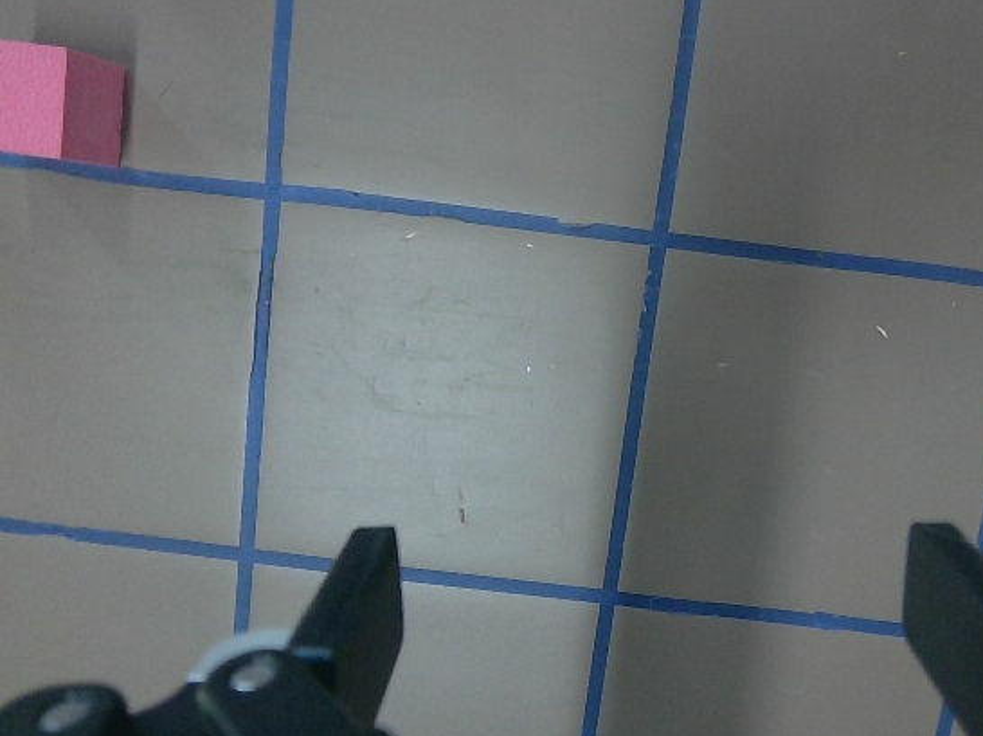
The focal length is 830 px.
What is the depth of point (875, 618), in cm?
54.4
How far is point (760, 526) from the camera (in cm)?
53.8
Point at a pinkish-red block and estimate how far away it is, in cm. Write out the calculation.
Position in the image: (60, 99)
Opposite edges: (55, 158), (66, 49)
Size in pixels = √((66 − 55)² + (158 − 49)²) = 110 px
Physical size ≈ 5.8 cm
Depth = focal length × physical size ÷ size in pixels = 830 × 5.8 ÷ 110 = 43.8 cm
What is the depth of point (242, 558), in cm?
53.1
